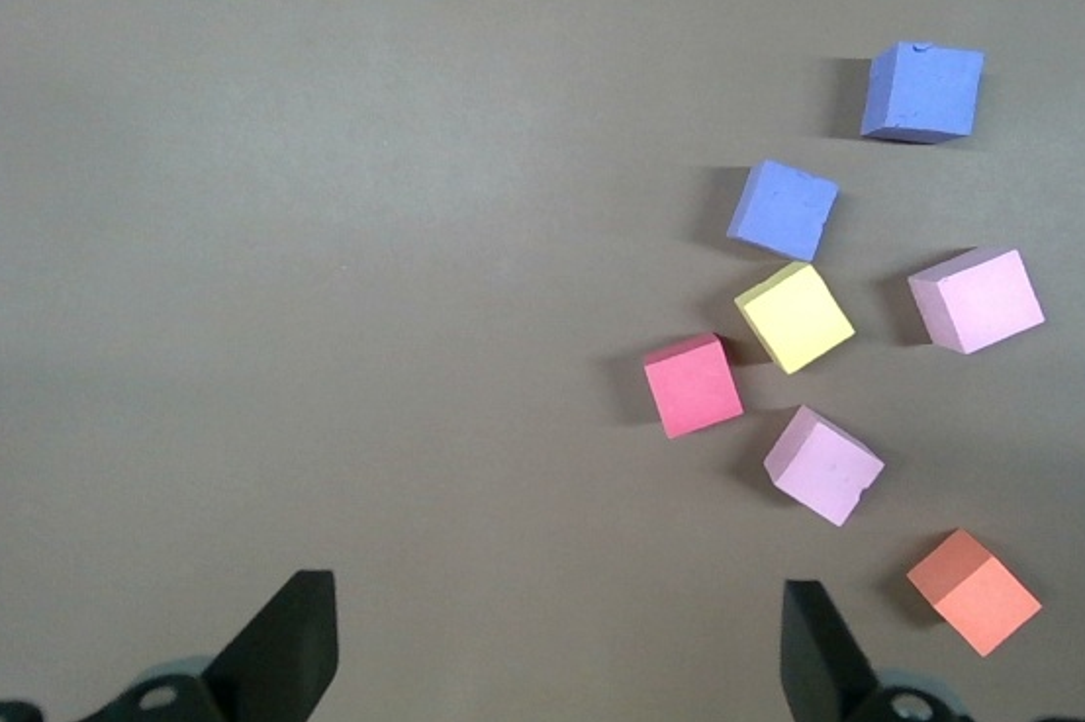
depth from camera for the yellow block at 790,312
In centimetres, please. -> 56.5
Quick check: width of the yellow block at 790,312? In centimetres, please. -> 6.1
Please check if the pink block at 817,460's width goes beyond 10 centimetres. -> Nope
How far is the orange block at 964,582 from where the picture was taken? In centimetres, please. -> 58.4
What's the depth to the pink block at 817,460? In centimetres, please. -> 57.8
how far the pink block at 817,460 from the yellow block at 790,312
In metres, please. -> 0.116
